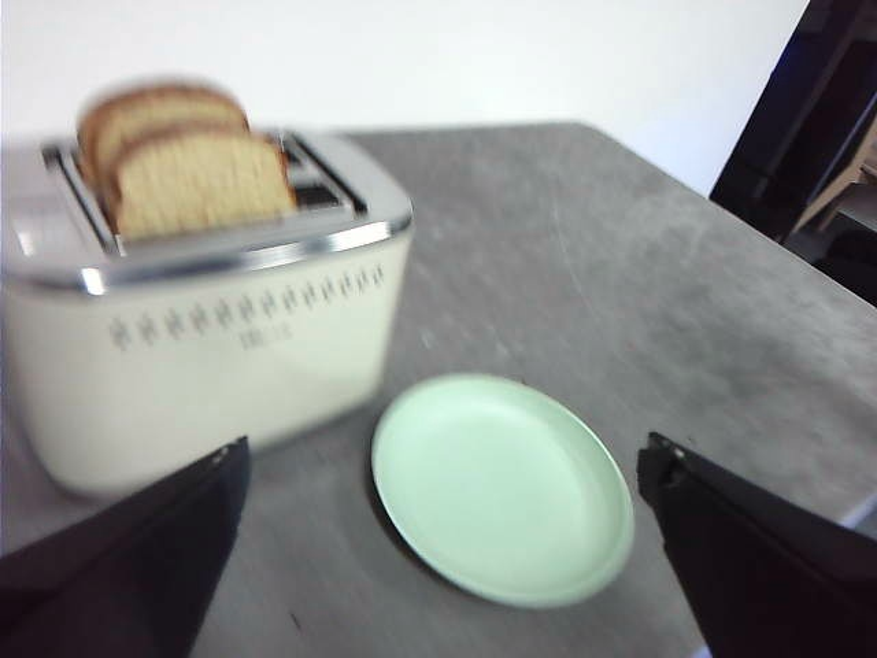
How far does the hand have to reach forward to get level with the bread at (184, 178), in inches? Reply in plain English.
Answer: Depth-wise, along the approach, the bread at (184, 178) lies in front of the fingers by 9.4in.
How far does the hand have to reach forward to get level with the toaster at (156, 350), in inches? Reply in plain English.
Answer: Depth-wise, along the approach, the toaster at (156, 350) lies in front of the fingers by 8.1in.
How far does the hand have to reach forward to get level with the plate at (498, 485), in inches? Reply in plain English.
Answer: Depth-wise, along the approach, the plate at (498, 485) lies in front of the fingers by 11.8in.
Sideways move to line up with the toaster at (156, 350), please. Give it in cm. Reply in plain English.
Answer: Lining my fingers up with the toaster at (156, 350) takes a sideways move of 16.2cm left.
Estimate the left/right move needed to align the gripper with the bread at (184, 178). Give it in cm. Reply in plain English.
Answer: Laterally, the bread at (184, 178) lies away from the gripper tips by 14.6cm left.
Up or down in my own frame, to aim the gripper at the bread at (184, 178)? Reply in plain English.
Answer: In the gripper's frame, the vertical direction toward the bread at (184, 178) is up.
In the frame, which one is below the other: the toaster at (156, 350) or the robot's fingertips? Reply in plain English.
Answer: The robot's fingertips appear below the toaster at (156, 350) in the frame.
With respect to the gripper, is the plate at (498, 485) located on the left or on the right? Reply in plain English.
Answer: The lateral correction needed for the plate at (498, 485) is to the right.
